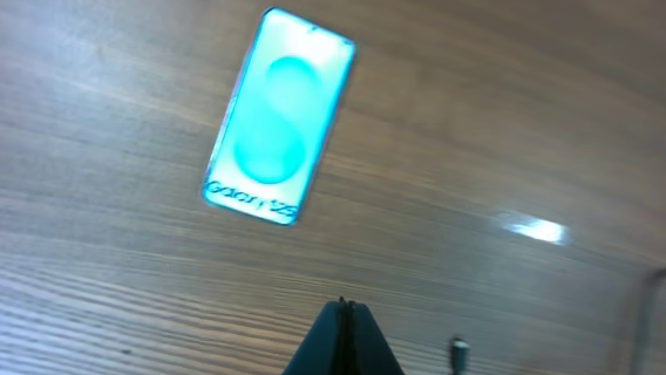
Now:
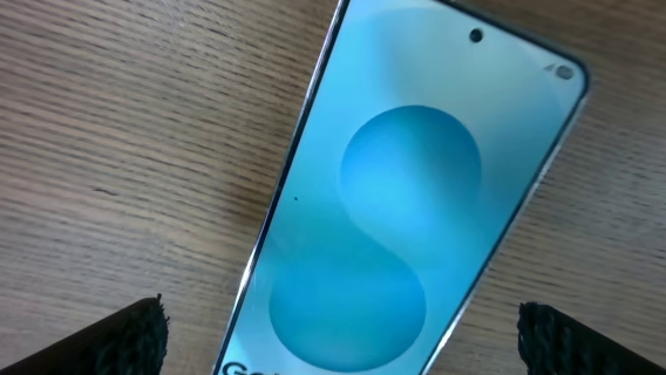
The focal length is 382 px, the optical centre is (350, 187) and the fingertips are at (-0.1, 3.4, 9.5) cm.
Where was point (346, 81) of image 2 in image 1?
[265, 47]
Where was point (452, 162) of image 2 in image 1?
[306, 79]
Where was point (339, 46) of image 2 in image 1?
[261, 34]
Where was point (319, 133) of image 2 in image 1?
[254, 67]
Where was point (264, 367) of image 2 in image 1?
[230, 183]
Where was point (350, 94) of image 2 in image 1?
[265, 52]
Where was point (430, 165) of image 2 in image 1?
[298, 81]
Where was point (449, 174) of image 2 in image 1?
[306, 84]
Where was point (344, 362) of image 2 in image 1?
[268, 178]
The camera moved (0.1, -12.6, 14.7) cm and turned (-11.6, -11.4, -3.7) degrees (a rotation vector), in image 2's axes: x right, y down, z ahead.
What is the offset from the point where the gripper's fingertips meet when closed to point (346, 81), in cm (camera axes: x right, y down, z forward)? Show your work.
In image 1: (265, 47)
Lens distortion: small
Without the rotation = (265, 47) rotated by (11.6, 11.4, 3.7) degrees = (350, -48)
Shift in y = -48 − 81 = -129 px
Pixels from centre = -48 − 187 = -235 px
Depth = (focal length × move down − pixels from centre × move ahead) ÷ shift = (382 × (-12.6) − (-235) × 14.7) ÷ (-129) = (-4813.2 − (-3454.5)) ÷ (-129) = -1358.7 ÷ (-129) = 10.5 cm
Right of the camera = (x − centre x) × depth ÷ focal length = (346 − 350) × 10.5 ÷ 382 = -0.1 cm
Down from the camera = (y − centre y) × depth ÷ focal length = (81 − 187) × 10.5 ÷ 382 = -2.9 cm
Offset = (right, down, depth) − fingertips = (-0.1, -2.9, 10.5) − (-0.1, 3.4, 9.5) = (0.0, -6.3, 1.0) cm
If I closed now, would that point be between the fingertips? no
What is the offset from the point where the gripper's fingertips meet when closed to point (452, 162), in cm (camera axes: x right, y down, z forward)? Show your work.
In image 1: (306, 79)
Lens distortion: small
Without the rotation = (306, 79) rotated by (11.6, 11.4, 3.7) degrees = (392, -11)
Shift in y = -11 − 162 = -173 px
Pixels from centre = -11 − 187 = -198 px
Depth = (focal length × move down − pixels from centre × move ahead) ÷ shift = (382 × (-12.6) − (-198) × 14.7) ÷ (-173) = (-4813.2 − (-2910.6)) ÷ (-173) = -1902.6 ÷ (-173) = 11.0 cm
Right of the camera = (x − centre x) × depth ÷ focal length = (452 − 350) × 11.0 ÷ 382 = 2.9 cm
Down from the camera = (y − centre y) × depth ÷ focal length = (162 − 187) × 11.0 ÷ 382 = -0.7 cm
Offset = (right, down, depth) − fingertips = (2.9, -0.7, 11.0) − (-0.1, 3.4, 9.5) = (3.0, -4.1, 1.5) cm
If I closed now, would that point be between the fingertips? no
